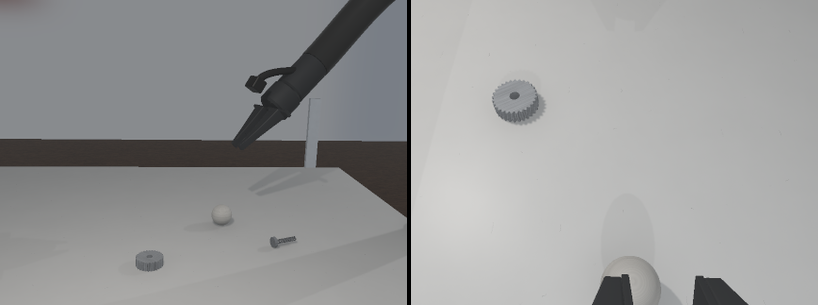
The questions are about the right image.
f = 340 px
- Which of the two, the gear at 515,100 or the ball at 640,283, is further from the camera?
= gear
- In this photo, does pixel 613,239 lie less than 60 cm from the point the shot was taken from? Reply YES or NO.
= YES
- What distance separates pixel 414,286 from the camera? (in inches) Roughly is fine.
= 10
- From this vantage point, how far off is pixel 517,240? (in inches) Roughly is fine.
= 10
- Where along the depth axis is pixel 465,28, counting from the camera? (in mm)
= 396
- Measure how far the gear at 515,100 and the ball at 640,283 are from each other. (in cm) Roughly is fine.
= 20
